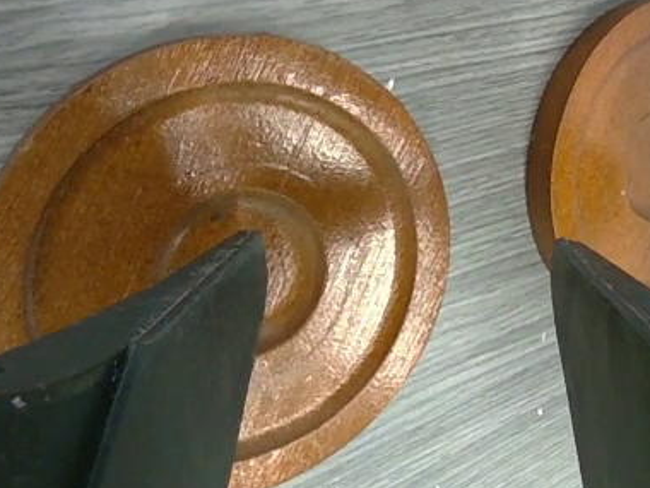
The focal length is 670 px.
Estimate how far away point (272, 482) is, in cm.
16.4
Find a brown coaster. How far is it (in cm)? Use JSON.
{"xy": [204, 141], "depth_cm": 14.5}
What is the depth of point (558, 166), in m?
0.197
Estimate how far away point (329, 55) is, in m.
0.155
